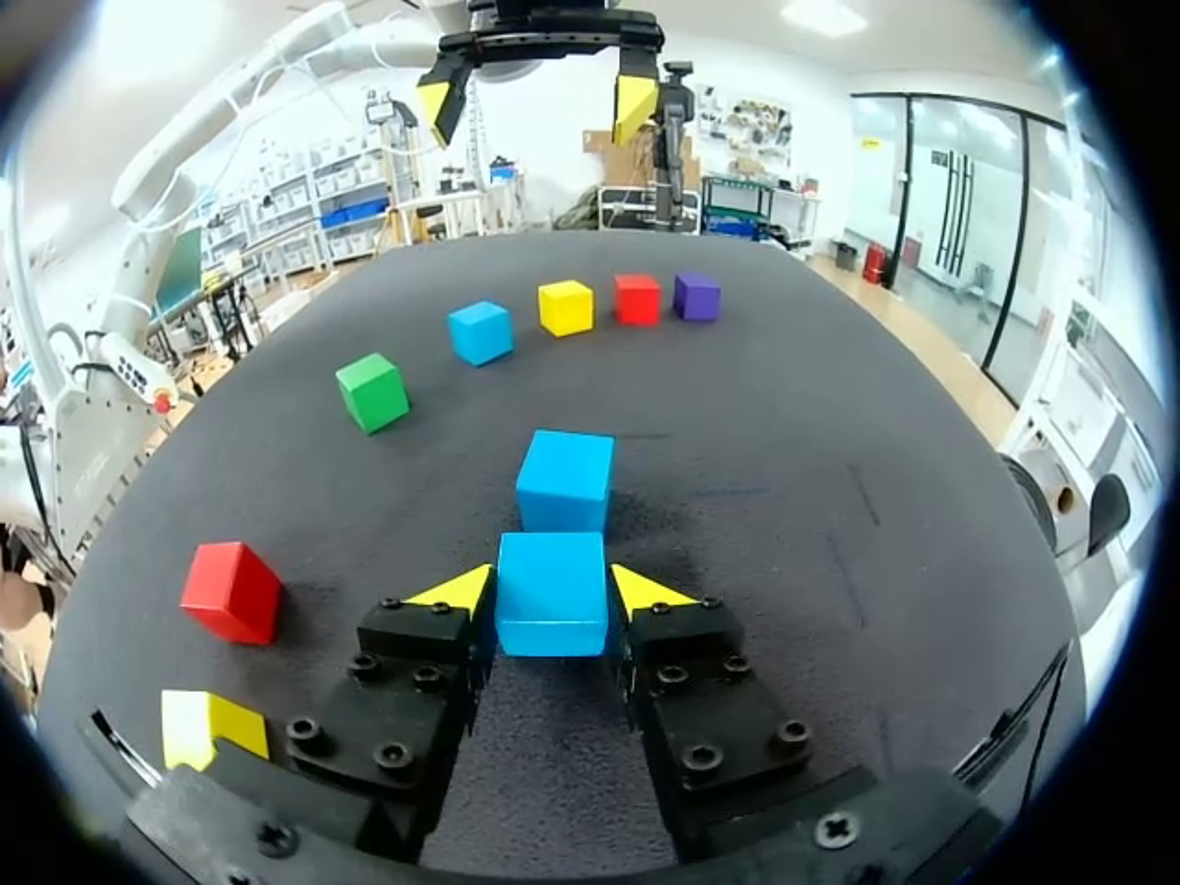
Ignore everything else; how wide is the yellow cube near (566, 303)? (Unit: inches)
Approximately 1.5 in.
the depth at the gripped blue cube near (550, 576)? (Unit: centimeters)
Approximately 9.6 cm.
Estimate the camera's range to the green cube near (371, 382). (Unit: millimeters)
Approximately 185 mm.
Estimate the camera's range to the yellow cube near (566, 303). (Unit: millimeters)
Approximately 263 mm.
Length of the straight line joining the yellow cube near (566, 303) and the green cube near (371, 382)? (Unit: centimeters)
Approximately 14.4 cm.
